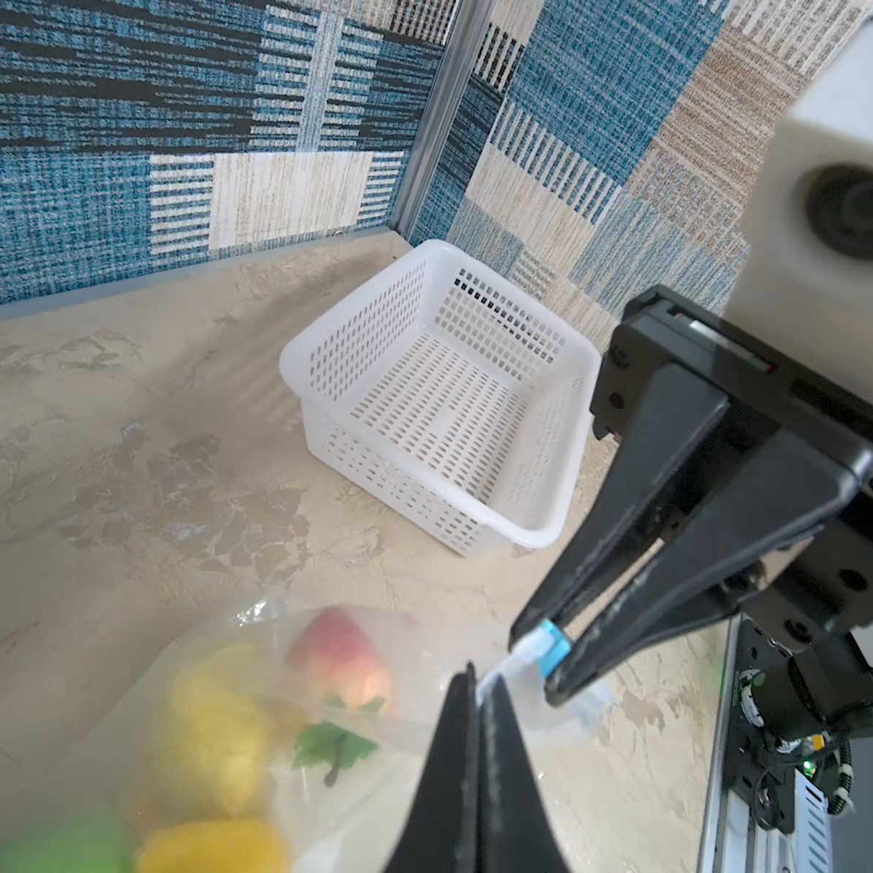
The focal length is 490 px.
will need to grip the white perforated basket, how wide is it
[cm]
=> 26.6
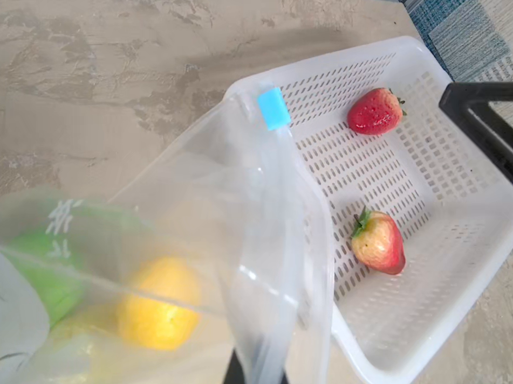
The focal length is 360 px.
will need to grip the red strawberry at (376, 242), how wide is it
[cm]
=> 5.6
